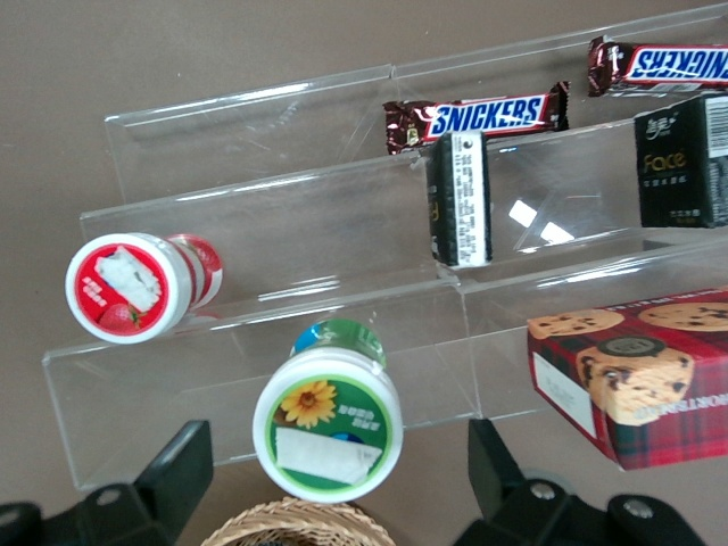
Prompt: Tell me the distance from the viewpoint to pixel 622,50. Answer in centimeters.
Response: roughly 32.4 centimeters

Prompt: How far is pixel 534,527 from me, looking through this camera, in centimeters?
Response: roughly 8.3 centimeters

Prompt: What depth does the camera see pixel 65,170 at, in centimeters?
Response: roughly 37.0 centimeters

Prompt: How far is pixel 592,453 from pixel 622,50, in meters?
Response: roughly 0.345 meters

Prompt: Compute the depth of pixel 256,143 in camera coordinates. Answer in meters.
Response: roughly 0.373 meters

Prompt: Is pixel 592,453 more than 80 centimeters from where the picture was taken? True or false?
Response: false

